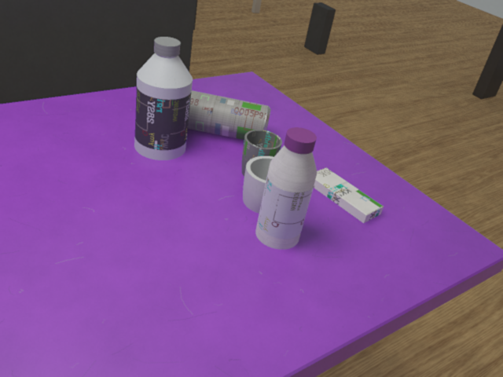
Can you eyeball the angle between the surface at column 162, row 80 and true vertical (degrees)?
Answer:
Roughly 36°.
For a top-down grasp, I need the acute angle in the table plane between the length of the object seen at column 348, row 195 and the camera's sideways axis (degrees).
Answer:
Roughly 49°.
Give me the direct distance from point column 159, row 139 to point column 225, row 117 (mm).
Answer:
Roughly 105 mm.
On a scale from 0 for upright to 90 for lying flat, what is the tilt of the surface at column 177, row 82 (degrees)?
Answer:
Roughly 36°.
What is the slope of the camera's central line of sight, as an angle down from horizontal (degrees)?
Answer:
Roughly 34°.
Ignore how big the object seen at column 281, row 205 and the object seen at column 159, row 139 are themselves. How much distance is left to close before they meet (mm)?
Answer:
Roughly 157 mm.
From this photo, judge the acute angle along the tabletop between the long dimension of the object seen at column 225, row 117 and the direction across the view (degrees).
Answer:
Roughly 7°.
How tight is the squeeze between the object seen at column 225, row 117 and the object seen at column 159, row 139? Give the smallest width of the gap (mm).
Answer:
Roughly 10 mm.
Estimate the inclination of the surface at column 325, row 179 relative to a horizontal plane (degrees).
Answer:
Roughly 0°.
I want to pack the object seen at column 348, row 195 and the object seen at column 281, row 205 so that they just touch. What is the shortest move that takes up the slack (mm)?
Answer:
Roughly 82 mm.
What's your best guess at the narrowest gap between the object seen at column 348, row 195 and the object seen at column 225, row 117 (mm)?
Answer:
Roughly 91 mm.
